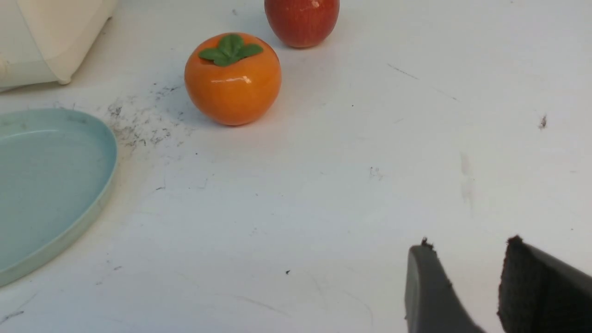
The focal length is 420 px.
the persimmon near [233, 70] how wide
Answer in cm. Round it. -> 8 cm
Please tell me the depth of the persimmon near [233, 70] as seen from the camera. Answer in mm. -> 336 mm
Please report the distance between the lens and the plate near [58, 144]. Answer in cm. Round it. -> 37 cm
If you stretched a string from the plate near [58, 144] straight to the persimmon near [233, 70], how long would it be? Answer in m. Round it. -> 0.17 m
